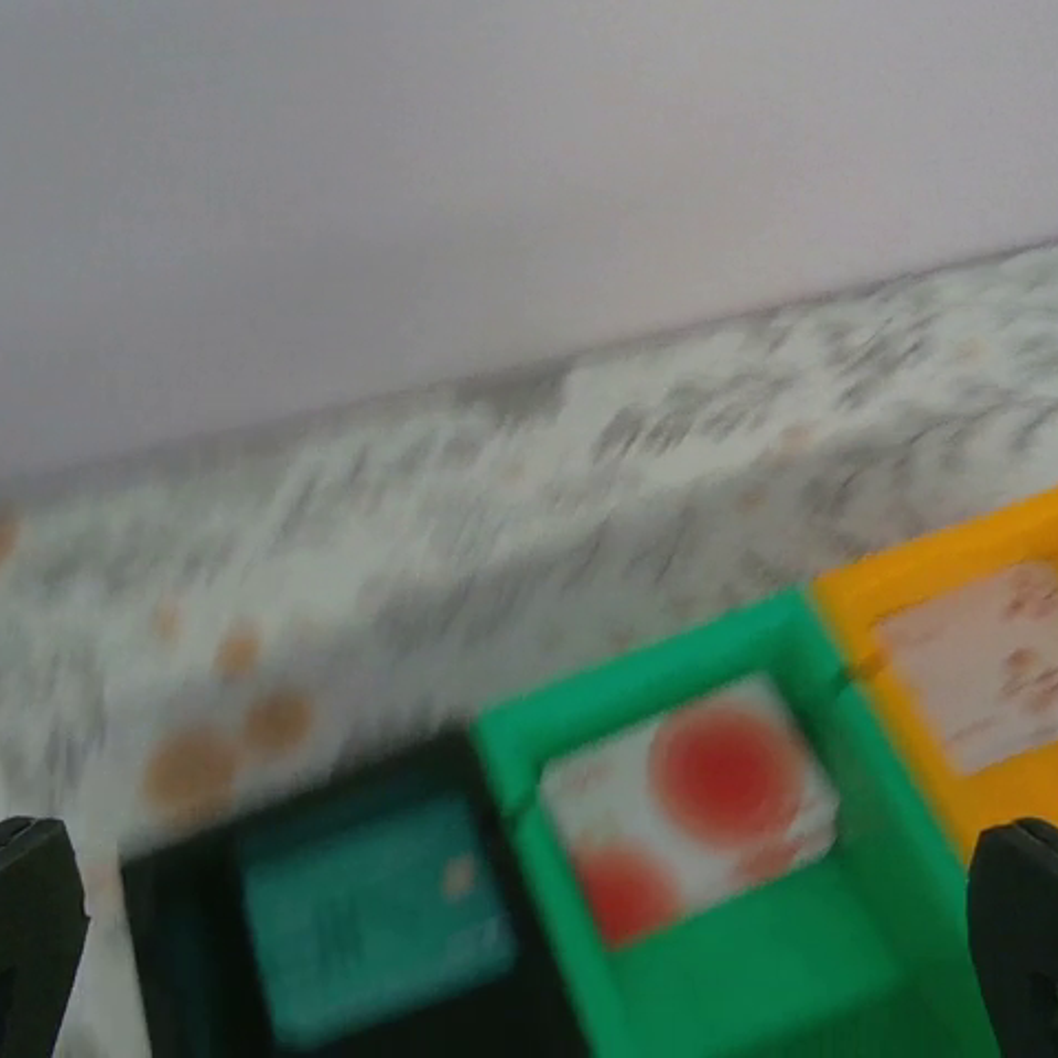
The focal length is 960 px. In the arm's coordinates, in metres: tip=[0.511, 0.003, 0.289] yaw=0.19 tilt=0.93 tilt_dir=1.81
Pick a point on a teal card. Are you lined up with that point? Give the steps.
Teal card: at (378, 920)
Going straight down, the gripper lands at: (574, 981)
Gap right in the image ≈ -0.070 m
Gap up in the image ≈ 0.023 m
Image right, in the arm's axes = (cos(yaw), sin(yaw)) = (cos(0.19), sin(0.19)) = (0.982, 0.189)
Image up, in the arm's axes = (-sin(yaw), cos(yaw)) = (-0.189, 0.982)
Move = gap right * image right + gap up * image up = -0.070 * (0.982, 0.189) + 0.023 * (-0.189, 0.982) = (-0.073, 0.009) m
Target = tip + move = (0.511, 0.003) + (-0.073, 0.009) = (0.438, 0.012) m
Length of the move = sqrt((-0.073)^2 + 0.009^2) = 0.074 m
Lined up (within 0.02 m)? 0.074 >= 0.02, so no
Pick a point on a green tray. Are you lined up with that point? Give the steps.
Green tray: at (818, 968)
Going straight down, the gripper lands at: (574, 981)
Gap right in the image ≈ 0.085 m
Gap up in the image ≈ 0.007 m
Image right, in the arm's axes = (cos(yaw), sin(yaw)) = (cos(0.19), sin(0.19)) = (0.982, 0.189)
Image up, in the arm's axes = (-sin(yaw), cos(yaw)) = (-0.189, 0.982)
Move = gap right * image right + gap up * image up = 0.085 * (0.982, 0.189) + 0.007 * (-0.189, 0.982) = (0.082, 0.023) m
Target = tip + move = (0.511, 0.003) + (0.082, 0.023) = (0.593, 0.026) m
Length of the move = sqrt(0.082^2 + 0.023^2) = 0.085 m
Lined up (within 0.02 m)? 0.085 >= 0.02, so no
